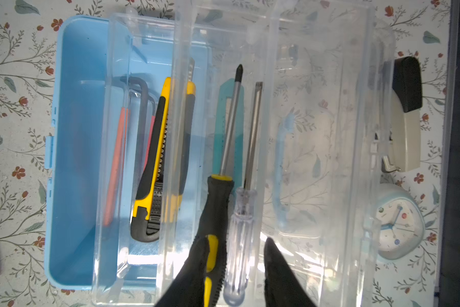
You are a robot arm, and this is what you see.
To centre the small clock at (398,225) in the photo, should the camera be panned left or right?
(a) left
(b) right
(b)
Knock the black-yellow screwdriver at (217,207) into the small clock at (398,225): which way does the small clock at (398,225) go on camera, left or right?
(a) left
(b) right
(b)
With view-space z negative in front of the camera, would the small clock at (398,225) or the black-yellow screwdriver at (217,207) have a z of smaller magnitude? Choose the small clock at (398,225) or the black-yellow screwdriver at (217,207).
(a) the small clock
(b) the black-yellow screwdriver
(b)
